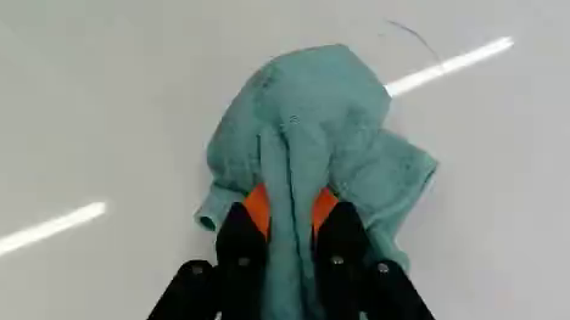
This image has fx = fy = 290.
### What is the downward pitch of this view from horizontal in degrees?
72°

